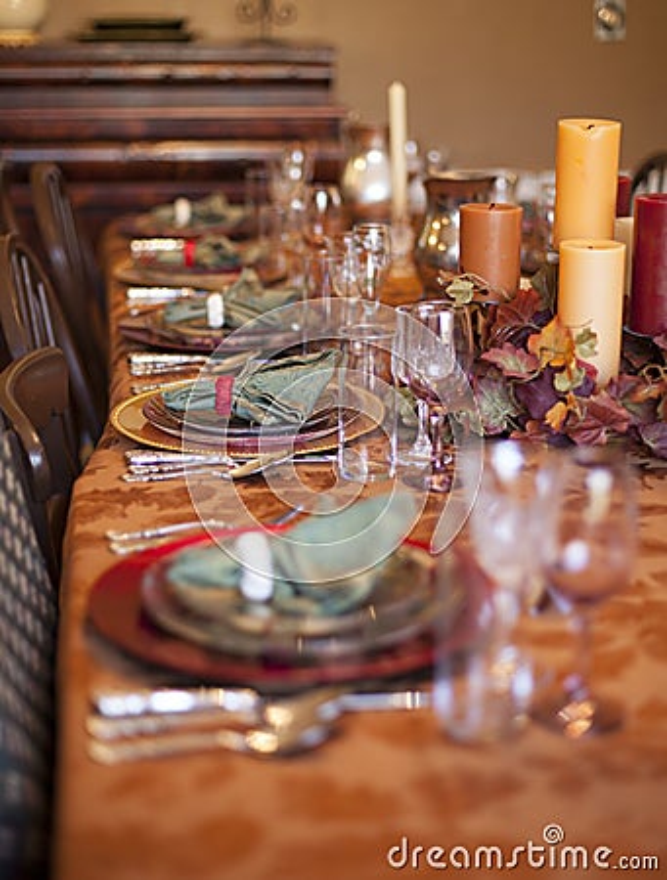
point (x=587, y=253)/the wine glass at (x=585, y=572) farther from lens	Point (x=587, y=253)
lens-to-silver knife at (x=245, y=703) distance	1.51 meters
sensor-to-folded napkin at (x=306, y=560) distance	1.67 meters
